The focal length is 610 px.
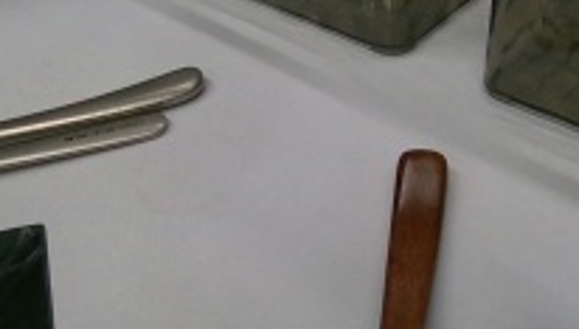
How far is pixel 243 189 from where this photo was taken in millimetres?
204

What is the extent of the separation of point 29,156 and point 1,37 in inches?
4.15

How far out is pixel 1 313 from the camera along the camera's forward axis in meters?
0.072

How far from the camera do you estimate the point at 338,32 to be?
0.260m

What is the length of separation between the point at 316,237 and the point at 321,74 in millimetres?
82

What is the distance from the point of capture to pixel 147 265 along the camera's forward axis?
0.186m

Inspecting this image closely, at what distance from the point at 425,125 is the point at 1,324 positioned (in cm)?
16.8

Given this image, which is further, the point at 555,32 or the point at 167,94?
the point at 167,94

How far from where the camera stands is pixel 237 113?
0.764 feet

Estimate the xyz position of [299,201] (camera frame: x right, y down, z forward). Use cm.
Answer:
(0.3, 1.2, 19.7)

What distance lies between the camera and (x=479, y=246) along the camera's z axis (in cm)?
17.5

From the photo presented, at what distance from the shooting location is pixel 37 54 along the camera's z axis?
0.935 feet

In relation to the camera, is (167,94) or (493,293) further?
(167,94)

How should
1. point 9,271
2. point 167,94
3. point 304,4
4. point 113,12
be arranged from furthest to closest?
point 113,12 > point 304,4 > point 167,94 > point 9,271

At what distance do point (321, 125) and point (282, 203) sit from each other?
1.55 inches

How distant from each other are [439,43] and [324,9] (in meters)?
0.049

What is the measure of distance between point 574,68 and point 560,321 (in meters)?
0.082

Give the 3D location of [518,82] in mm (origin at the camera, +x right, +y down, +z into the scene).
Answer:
(78, -28, 211)

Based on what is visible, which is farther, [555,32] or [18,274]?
[555,32]

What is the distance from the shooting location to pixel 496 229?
178 millimetres

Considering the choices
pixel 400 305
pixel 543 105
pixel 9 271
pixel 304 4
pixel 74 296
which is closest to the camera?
pixel 9 271

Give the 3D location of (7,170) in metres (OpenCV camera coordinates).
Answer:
(-0.106, 0.002, 0.228)

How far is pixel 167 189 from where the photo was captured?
20.9cm
